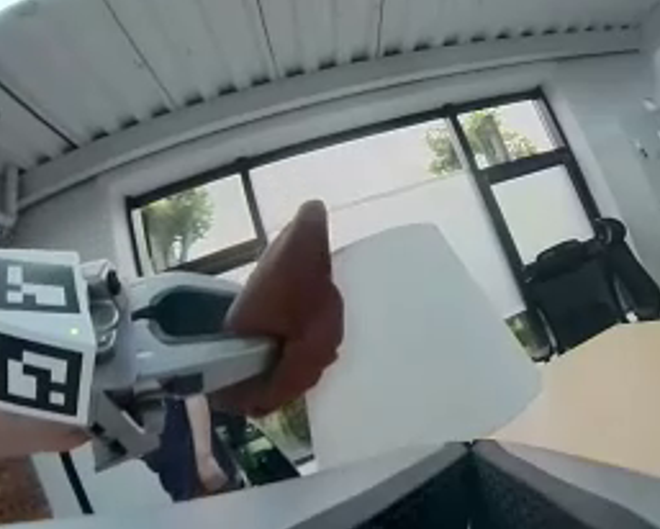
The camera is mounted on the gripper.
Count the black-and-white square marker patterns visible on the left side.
Two markers

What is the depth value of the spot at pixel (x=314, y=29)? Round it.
The spot at pixel (x=314, y=29) has a depth from the camera of 2.2 metres.

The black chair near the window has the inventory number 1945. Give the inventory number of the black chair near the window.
The black chair's inventory number is 1945.

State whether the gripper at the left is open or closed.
Closed on an object

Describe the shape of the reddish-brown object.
It is an irregular shape that tapers to a blunt point at the top.

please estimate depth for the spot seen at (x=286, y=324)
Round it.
From the viewpoint of this photo, the spot seen at (x=286, y=324) is 0.3 metres away.

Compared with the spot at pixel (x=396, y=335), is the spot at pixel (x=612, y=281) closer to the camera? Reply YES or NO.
NO

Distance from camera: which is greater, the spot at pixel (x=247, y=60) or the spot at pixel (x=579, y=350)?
Of the spot at pixel (x=247, y=60) and the spot at pixel (x=579, y=350), the more remote from the camera is the spot at pixel (x=247, y=60).

